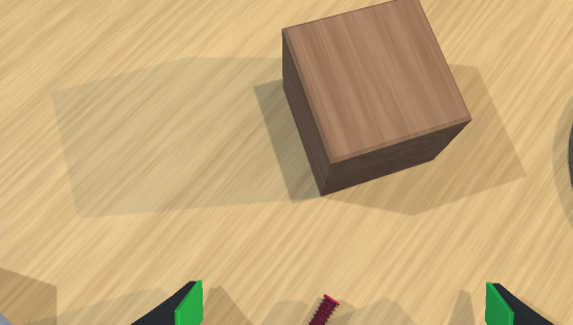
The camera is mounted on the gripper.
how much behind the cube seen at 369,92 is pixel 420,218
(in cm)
Around 3.3 centimetres.
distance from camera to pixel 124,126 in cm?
Around 18.1 centimetres.
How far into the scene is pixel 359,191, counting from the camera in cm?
Around 17.4 centimetres.
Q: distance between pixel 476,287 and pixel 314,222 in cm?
Around 5.8 centimetres.
